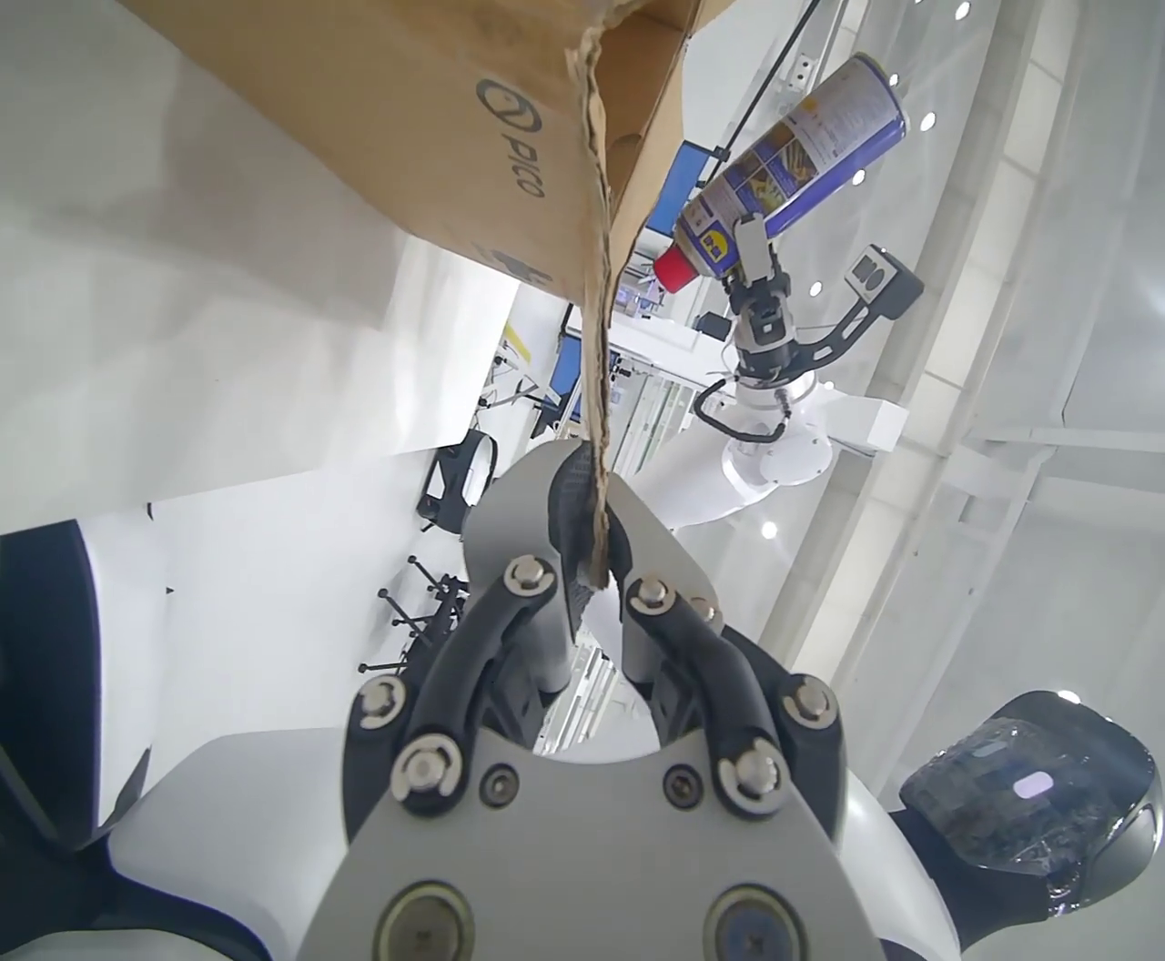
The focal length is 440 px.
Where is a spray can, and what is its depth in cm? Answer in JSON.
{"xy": [851, 118], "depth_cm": 26.7}
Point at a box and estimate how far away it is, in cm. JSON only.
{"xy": [467, 118], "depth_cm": 12.7}
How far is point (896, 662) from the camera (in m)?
4.873
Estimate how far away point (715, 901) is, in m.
0.049
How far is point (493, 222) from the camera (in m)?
0.211
